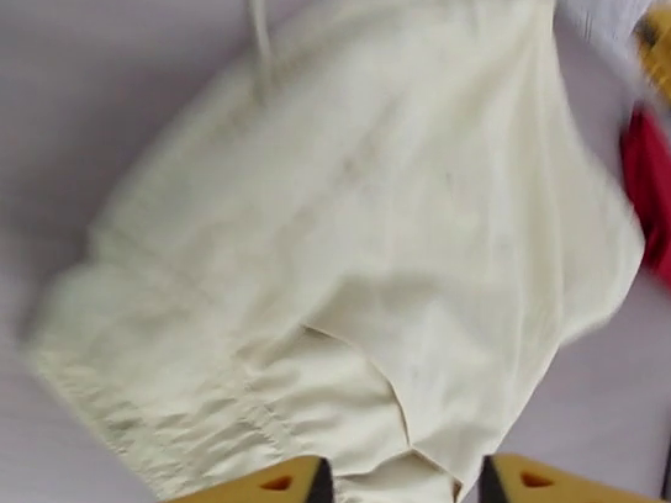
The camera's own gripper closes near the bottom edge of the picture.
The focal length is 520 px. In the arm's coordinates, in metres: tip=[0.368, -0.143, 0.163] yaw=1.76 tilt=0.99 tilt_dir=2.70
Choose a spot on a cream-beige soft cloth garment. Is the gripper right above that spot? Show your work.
Cream-beige soft cloth garment: pixel (285, 335)
Spot straight below the gripper: (157, 414)
Offset right in the picture ≈ 0.062 m
Offset up in the picture ≈ 0.040 m
Picture right, in the arm's axes = (cos(yaw), sin(yaw)) = (cos(1.76), sin(1.76)) = (-0.188, 0.982)
Picture up, in the arm's axes = (-sin(yaw), cos(yaw)) = (-0.982, -0.188)
Move = offset right × picture right + offset up × picture up = 0.062 × (-0.188, 0.982) + 0.040 × (-0.982, -0.188) = (-0.051, 0.053) m
Goal = tip + move = (0.368, -0.143) + (-0.051, 0.053) = (0.317, -0.090) m
Distance to move = √((-0.051)² + 0.053²) = 0.074 m
Lined up (within 0.02 m)? 0.074 ≥ 0.02, so no
